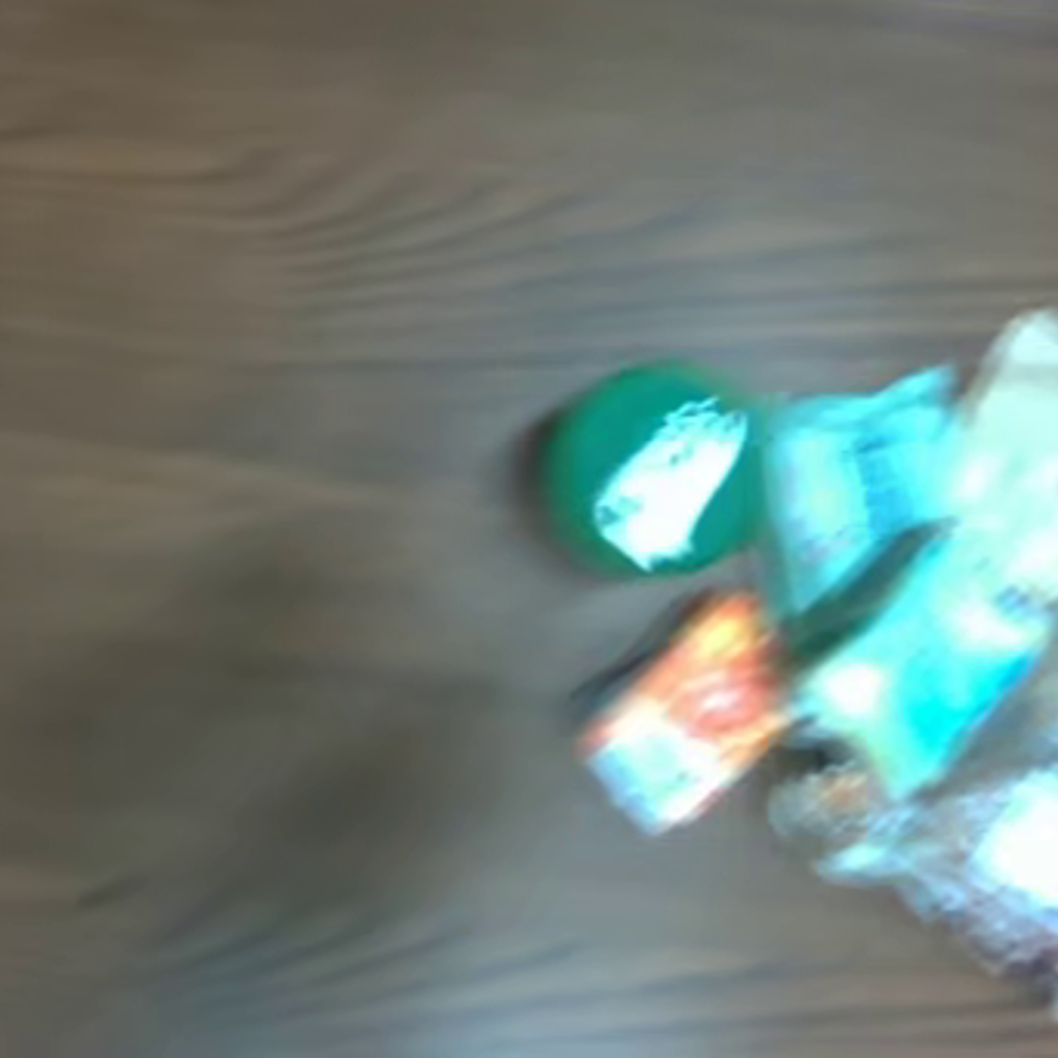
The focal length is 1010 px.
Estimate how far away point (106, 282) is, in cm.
38.7
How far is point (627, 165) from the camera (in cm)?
39.2
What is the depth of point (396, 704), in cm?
38.2
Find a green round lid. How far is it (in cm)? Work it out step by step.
Position in the image: (652, 445)
Edge pixels: (653, 365), (653, 572)
Size in pixels = 572 − 365 = 207 px
Actual size ≈ 6.2 cm
Depth = focal length × actual size / size in pixels = 1010 × 6.2 / 207 = 30.3 cm
